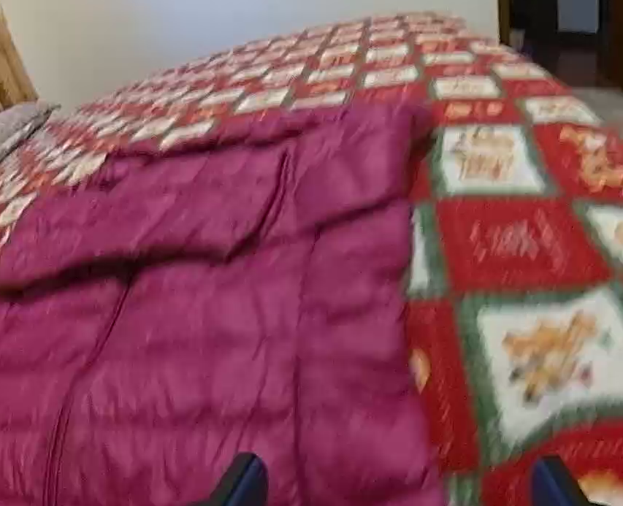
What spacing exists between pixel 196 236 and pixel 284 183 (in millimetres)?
83

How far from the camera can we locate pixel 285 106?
0.578 meters

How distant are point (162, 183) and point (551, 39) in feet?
12.468

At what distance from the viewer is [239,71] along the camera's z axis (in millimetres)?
920

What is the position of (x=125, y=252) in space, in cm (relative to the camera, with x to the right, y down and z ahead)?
(-15.0, -0.6, 34.4)

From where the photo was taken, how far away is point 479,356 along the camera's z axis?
0.221m

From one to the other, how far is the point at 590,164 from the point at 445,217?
0.158 meters

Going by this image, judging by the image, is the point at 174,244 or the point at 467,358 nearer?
the point at 467,358

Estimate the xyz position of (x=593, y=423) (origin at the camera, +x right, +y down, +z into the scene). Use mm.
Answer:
(118, 68, 152)

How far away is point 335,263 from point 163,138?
0.456m

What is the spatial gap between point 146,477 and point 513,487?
179mm

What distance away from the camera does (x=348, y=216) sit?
307 millimetres

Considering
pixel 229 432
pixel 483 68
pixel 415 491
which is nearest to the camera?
pixel 415 491

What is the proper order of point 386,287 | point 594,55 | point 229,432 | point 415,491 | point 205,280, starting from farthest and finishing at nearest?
point 594,55
point 205,280
point 386,287
point 229,432
point 415,491

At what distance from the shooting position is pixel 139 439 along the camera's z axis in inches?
8.40

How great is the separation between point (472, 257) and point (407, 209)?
0.056m

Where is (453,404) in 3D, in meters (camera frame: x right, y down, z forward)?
(0.070, 0.074, 0.206)

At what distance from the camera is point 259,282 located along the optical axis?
28.4 cm

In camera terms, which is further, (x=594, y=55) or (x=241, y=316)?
(x=594, y=55)

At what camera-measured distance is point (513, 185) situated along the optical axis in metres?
0.332

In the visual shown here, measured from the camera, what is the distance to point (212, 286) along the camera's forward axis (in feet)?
0.968

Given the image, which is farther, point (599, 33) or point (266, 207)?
point (599, 33)

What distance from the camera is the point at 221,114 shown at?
63.5 cm
